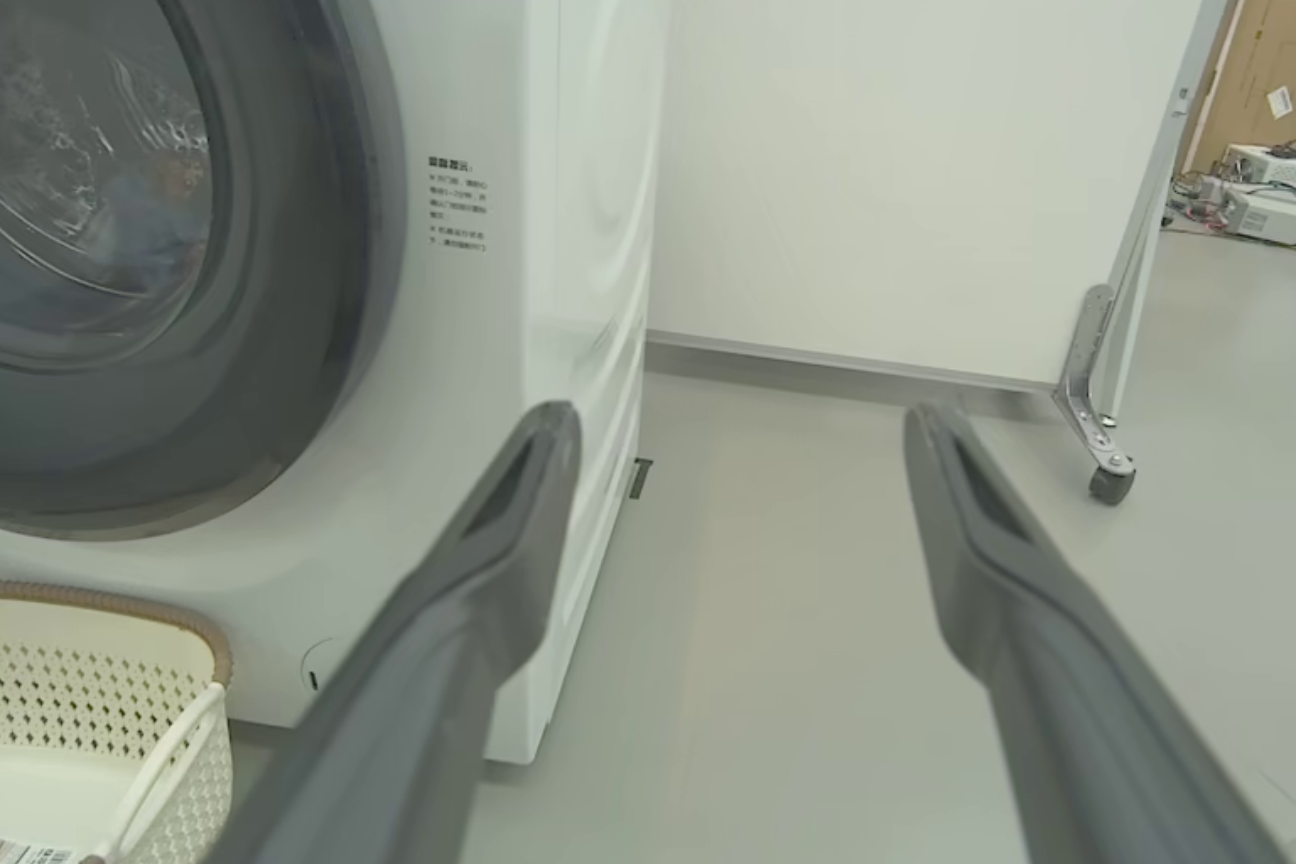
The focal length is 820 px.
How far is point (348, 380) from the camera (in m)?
0.407
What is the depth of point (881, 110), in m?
0.981
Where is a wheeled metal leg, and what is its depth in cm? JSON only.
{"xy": [1111, 481], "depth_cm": 101.8}
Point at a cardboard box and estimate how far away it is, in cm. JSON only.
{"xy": [1291, 29], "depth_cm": 283.1}
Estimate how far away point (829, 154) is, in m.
1.011
